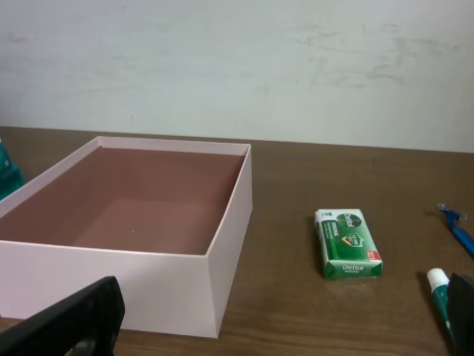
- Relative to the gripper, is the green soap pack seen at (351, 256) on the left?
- Nope.
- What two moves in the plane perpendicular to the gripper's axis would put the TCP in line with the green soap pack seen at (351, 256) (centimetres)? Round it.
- 7 cm right, 13 cm down.
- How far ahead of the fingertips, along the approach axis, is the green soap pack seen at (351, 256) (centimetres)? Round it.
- 18 cm.
